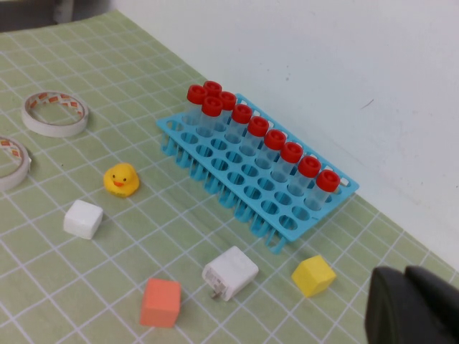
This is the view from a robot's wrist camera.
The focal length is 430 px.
> please estimate depth for the yellow cube
Use a full sentence.
From the lens, the yellow cube is about 54.3 centimetres away.
> How wide do my fingers need to spread to hold the yellow cube? Use a full sentence.
The true width of the yellow cube is 4.8 centimetres.
